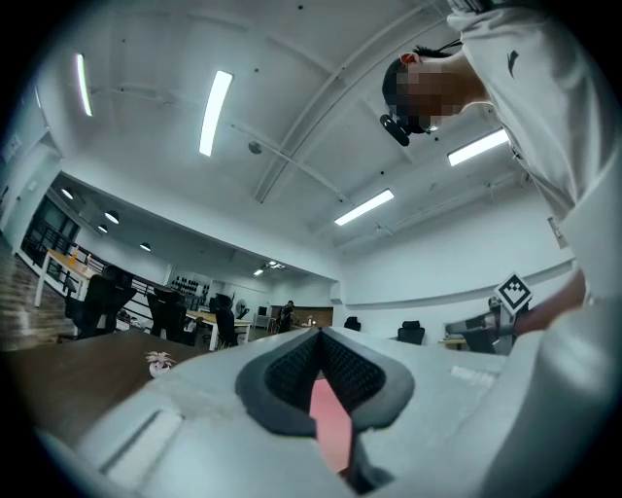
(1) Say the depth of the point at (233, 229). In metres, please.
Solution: 2.66 metres
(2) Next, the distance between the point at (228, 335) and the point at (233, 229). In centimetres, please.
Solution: 205 centimetres
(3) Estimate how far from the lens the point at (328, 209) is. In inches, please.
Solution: 131 inches
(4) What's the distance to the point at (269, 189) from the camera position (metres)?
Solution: 2.80 metres
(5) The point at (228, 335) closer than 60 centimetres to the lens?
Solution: no
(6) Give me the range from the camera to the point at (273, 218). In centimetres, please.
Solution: 327 centimetres
